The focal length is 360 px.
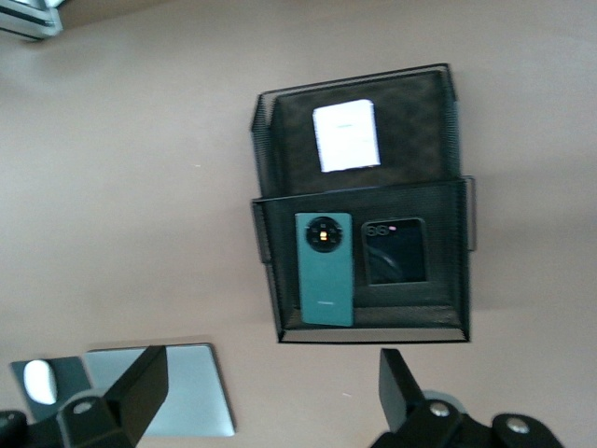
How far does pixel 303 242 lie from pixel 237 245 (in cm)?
20.7

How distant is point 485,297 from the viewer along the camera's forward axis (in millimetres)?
566

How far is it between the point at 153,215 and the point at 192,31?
1.039 ft

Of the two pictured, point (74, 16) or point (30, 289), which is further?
point (30, 289)

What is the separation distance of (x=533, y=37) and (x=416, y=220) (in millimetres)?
296

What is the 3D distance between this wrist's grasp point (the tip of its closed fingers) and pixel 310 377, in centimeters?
55.8

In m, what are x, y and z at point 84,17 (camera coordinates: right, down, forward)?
(-0.357, -0.344, 0.590)

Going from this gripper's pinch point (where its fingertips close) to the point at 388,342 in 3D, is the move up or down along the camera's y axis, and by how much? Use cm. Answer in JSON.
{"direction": "down", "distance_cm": 8.9}

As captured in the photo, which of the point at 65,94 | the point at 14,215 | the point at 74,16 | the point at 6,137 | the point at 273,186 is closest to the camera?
the point at 273,186

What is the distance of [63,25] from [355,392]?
2.677ft

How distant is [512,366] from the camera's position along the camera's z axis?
585 mm

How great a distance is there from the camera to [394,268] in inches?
17.46

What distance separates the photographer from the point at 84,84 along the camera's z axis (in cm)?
61.9

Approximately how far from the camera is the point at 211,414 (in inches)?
29.15

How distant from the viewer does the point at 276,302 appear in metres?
0.491

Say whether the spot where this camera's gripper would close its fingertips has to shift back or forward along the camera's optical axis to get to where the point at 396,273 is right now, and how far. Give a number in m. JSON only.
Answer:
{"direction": "forward", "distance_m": 0.280}

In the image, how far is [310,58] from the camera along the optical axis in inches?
20.96

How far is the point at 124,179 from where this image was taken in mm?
650

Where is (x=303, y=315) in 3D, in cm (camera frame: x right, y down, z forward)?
(0.4, 12.4, 49.6)

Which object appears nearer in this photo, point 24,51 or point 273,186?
point 273,186

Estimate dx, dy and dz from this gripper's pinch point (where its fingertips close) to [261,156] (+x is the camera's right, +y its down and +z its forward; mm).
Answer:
(-41, -150, 309)

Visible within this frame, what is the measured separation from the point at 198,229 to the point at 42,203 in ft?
1.092

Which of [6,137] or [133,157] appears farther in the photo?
[6,137]

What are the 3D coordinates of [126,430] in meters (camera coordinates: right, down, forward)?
(-0.056, 0.066, 0.115)

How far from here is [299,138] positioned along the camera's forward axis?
1.844ft

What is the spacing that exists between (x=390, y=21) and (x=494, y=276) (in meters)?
0.407

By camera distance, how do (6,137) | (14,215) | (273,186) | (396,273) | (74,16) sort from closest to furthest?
(396,273)
(273,186)
(74,16)
(6,137)
(14,215)
